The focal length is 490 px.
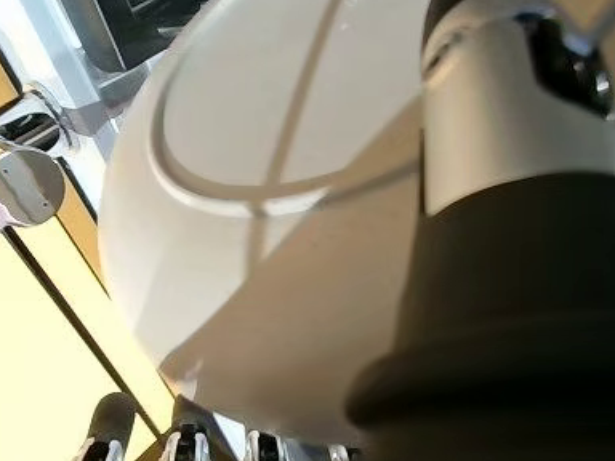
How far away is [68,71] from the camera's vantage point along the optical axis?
26.4 centimetres

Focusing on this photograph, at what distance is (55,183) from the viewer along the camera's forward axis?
22.8cm

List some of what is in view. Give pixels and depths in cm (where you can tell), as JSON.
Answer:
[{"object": "faucet", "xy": [24, 186], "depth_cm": 21.7}, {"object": "white plate", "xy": [309, 164]}]

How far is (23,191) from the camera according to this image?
0.216m

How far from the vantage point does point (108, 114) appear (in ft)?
0.915

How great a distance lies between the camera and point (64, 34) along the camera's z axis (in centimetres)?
25.9
